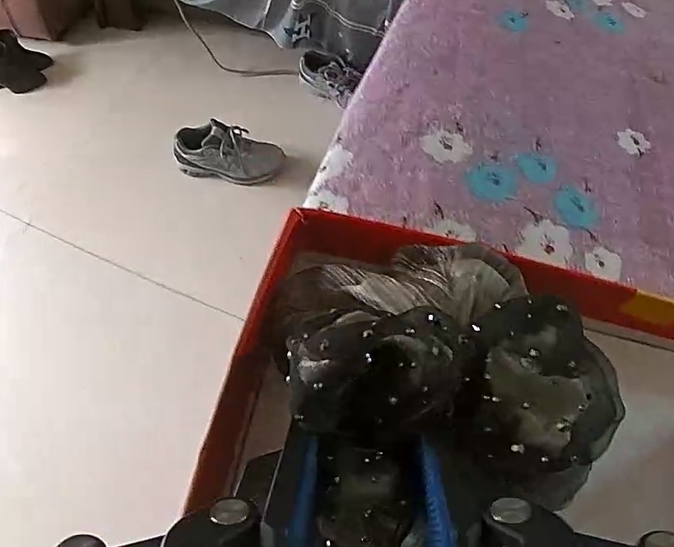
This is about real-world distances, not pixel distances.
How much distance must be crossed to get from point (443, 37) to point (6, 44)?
1530 millimetres

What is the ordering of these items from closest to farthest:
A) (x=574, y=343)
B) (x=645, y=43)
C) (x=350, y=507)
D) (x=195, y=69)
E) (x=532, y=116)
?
(x=350, y=507)
(x=574, y=343)
(x=532, y=116)
(x=645, y=43)
(x=195, y=69)

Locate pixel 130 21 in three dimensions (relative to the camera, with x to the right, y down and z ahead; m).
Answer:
(-0.652, -0.779, 1.343)

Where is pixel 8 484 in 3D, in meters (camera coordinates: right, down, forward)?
(-0.687, 0.426, 0.819)

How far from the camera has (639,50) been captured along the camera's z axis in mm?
261

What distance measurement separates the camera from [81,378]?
0.924m

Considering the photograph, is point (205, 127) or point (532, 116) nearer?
point (532, 116)

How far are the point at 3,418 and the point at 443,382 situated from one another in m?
1.107

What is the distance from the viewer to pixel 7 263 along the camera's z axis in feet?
3.379

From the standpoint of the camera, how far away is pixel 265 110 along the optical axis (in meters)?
1.222

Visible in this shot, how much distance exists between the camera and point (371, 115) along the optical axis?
215mm

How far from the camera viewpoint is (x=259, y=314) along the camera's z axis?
5.36 inches

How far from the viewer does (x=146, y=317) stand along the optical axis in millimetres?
984

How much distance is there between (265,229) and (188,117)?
0.403 m

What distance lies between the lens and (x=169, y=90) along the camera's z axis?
1.251m

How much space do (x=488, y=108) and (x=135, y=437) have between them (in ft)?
2.932

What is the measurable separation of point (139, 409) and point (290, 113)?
0.774 m

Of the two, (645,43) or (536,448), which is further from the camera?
(645,43)

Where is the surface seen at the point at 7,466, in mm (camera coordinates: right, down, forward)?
(-692, 392, 835)

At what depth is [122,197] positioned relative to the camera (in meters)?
1.106

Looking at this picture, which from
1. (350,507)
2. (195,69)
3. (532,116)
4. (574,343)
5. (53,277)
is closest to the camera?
(350,507)

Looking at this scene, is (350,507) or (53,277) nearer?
(350,507)

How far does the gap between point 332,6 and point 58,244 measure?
2.721 ft
